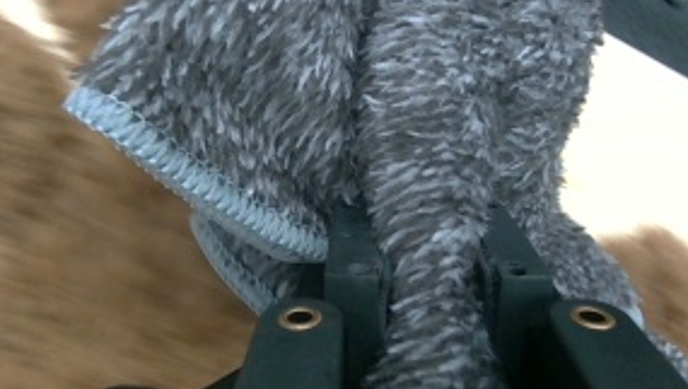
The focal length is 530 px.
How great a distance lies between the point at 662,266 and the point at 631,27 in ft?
4.231

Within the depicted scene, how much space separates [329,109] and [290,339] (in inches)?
1.75

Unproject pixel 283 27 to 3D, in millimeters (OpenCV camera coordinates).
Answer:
(-11, -29, 93)

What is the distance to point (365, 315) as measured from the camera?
0.078 m

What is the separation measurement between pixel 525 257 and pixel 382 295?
2.3 cm

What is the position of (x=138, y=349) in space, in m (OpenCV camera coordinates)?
(-0.078, 0.059, 0.203)

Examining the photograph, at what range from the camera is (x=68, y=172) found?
22.3 cm

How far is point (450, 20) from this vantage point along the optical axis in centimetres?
9.6

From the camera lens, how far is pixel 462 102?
0.301ft

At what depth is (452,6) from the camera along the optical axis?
0.317 feet

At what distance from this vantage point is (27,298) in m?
0.201

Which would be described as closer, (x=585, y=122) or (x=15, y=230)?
(x=15, y=230)

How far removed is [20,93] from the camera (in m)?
0.231

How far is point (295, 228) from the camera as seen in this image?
10.1 centimetres

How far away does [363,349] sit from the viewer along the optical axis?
0.080 metres

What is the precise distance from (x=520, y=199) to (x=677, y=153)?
26.6 cm

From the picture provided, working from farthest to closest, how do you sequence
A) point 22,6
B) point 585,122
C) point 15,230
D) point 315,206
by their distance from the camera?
point 585,122 > point 22,6 > point 15,230 > point 315,206

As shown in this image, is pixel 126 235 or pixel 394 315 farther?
pixel 126 235

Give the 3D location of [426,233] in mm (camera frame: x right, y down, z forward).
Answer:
(14, 6, 86)

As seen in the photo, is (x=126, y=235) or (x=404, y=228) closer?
(x=404, y=228)

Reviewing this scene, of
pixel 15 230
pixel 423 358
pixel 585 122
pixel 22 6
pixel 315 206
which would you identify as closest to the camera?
pixel 423 358

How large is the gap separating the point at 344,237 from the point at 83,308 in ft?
0.520
